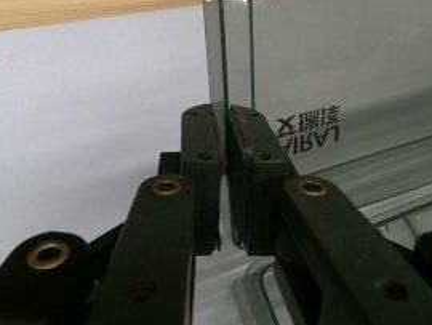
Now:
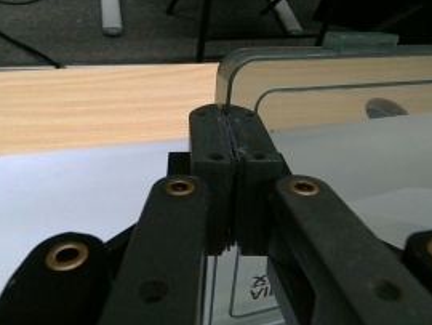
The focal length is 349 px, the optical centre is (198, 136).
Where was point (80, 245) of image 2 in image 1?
on the gripper
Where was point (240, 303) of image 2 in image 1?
hidden
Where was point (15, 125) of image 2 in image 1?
out of view
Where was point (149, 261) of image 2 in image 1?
on the gripper
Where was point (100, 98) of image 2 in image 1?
out of view
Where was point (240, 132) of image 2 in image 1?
on the gripper
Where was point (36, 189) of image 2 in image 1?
out of view
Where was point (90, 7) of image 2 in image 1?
out of view
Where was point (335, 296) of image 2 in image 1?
on the gripper
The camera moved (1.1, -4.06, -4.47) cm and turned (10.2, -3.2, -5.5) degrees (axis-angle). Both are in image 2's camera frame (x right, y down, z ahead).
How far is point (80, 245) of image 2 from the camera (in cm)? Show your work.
In image 1: it moves with the camera, so can't triangulate
Depth ≈ 6.1 cm
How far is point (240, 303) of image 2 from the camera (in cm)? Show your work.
In image 1: hidden, so can't triangulate
Depth ≈ 15.8 cm
